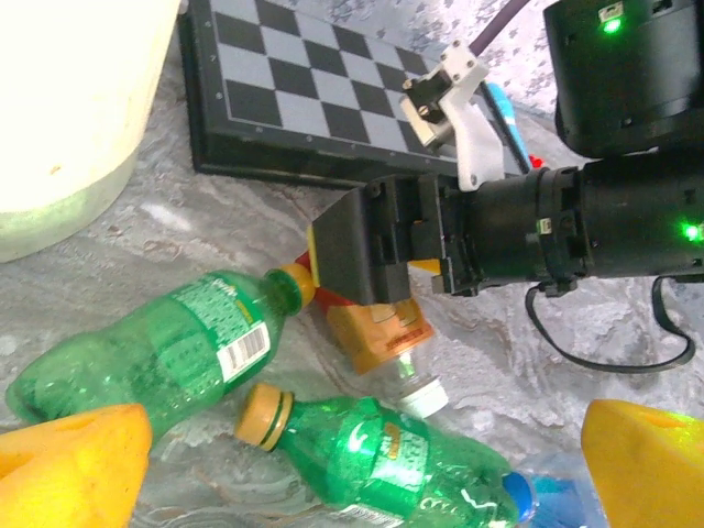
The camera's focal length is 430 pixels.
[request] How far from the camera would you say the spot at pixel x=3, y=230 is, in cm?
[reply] About 20.1 centimetres.
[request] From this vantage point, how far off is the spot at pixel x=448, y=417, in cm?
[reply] About 31.7 centimetres.
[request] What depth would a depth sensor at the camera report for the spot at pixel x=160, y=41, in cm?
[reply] About 19.4 centimetres.
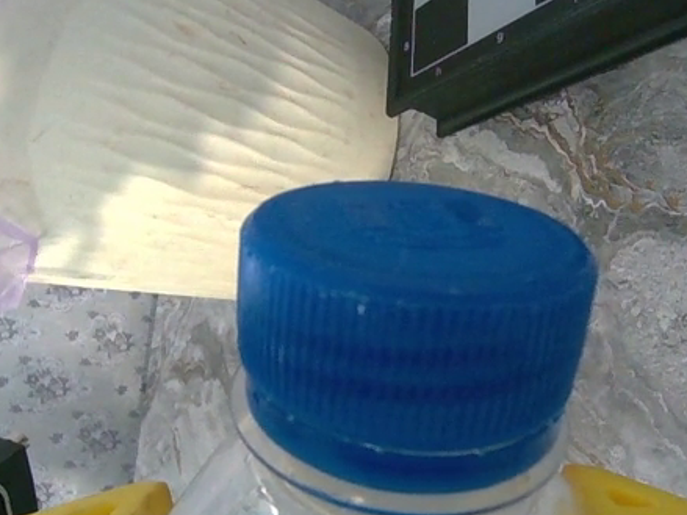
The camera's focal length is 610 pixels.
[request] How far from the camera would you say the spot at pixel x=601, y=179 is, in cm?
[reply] About 27.4 centimetres.
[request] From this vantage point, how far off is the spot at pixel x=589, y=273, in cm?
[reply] About 7.0 centimetres.
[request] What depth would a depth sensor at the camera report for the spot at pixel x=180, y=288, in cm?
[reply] About 39.3 centimetres.
